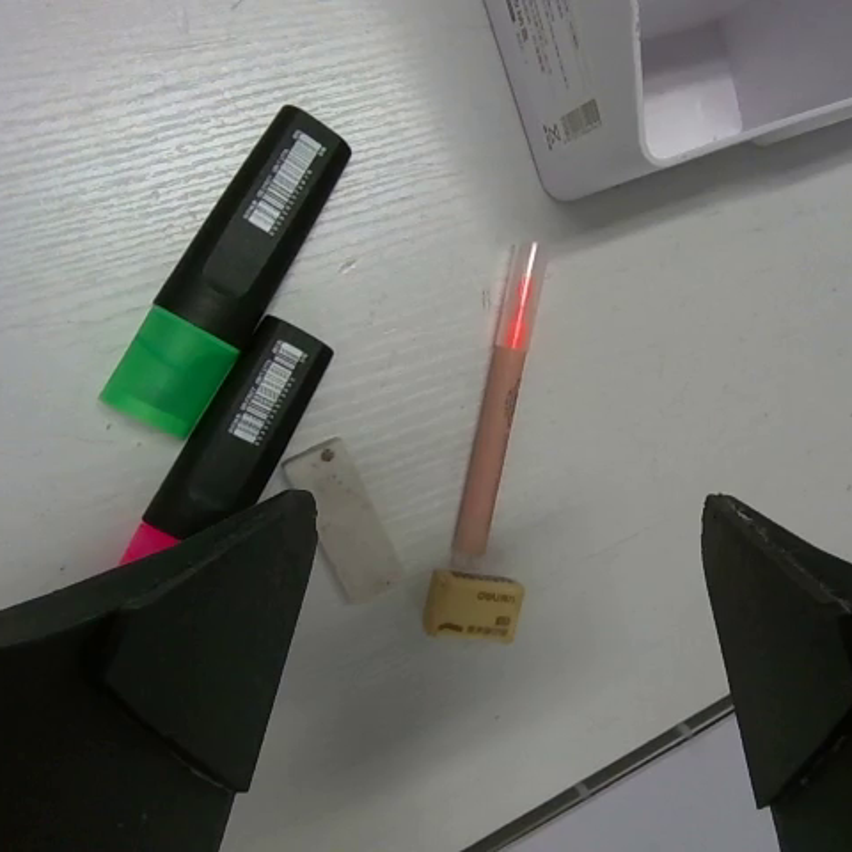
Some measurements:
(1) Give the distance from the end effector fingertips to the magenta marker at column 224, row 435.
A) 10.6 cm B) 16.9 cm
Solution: A) 10.6 cm
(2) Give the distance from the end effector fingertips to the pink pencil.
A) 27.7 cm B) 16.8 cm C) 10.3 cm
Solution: C) 10.3 cm
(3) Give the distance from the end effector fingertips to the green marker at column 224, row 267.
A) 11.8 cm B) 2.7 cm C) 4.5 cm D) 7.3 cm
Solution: A) 11.8 cm
